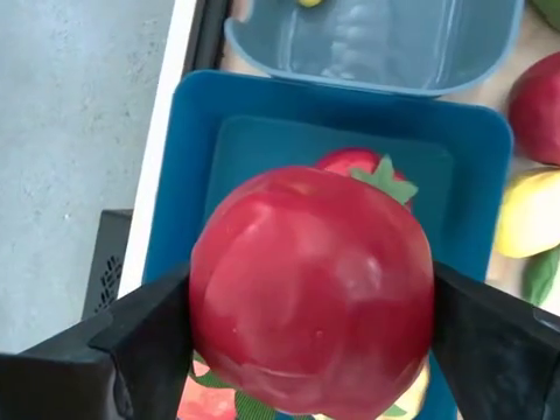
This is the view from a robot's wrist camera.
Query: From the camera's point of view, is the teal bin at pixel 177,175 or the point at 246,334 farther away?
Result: The teal bin at pixel 177,175.
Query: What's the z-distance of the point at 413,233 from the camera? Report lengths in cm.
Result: 8.9 centimetres.
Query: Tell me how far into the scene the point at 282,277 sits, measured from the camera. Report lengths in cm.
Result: 8.3 centimetres.
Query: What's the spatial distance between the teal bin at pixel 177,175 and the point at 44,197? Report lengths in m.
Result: 1.205 metres.
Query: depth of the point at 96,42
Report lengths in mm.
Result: 1189 millimetres.
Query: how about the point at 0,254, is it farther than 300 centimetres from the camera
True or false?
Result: False.
